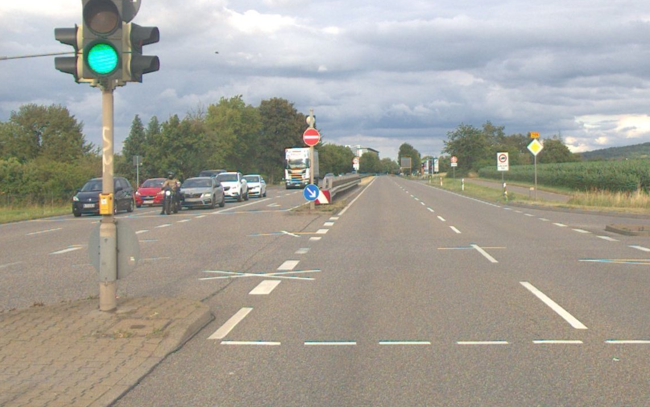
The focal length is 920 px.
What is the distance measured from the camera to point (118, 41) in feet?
29.5

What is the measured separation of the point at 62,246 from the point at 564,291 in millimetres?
13369

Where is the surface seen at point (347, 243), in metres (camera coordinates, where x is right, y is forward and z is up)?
(0.49, 20.09, -0.83)

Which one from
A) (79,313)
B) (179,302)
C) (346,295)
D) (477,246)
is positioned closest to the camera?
(79,313)

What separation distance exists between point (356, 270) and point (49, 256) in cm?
728

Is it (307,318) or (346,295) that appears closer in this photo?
(307,318)

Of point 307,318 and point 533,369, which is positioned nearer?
point 533,369

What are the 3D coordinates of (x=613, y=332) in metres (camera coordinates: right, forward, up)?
(2.82, 8.85, -1.20)

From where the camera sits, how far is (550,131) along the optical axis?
43.6 meters

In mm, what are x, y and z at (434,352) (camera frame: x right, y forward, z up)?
(945, 7905, -1220)

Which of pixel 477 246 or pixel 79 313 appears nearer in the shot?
pixel 79 313

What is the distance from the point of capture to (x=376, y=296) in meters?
11.6

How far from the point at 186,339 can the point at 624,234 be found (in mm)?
17111

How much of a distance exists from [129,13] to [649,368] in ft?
19.6

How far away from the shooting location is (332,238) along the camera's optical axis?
21.8 m

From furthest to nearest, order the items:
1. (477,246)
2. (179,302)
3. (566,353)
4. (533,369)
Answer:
1. (477,246)
2. (179,302)
3. (566,353)
4. (533,369)

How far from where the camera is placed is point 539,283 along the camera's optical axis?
12.8 metres

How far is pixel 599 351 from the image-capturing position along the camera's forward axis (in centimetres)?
790

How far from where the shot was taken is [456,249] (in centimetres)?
1851

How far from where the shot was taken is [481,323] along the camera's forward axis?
30.9 ft

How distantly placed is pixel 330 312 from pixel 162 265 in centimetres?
620

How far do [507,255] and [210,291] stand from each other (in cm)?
714

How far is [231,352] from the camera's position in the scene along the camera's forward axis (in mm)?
8018
